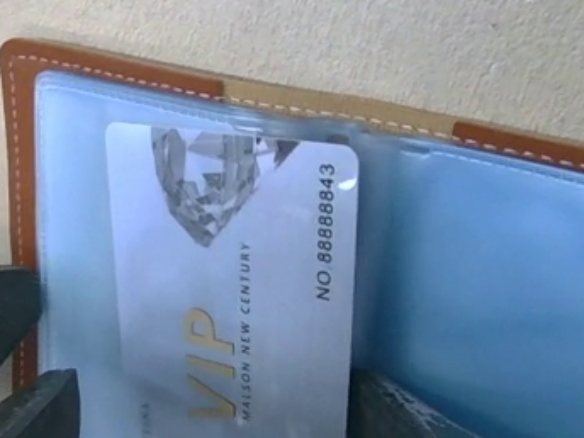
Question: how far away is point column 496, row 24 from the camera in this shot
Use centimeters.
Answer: approximately 12.8 centimeters

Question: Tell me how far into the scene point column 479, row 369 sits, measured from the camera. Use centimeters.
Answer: approximately 13.5 centimeters

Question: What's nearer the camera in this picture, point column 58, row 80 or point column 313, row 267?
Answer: point column 313, row 267

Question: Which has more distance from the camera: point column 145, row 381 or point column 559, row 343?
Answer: point column 145, row 381

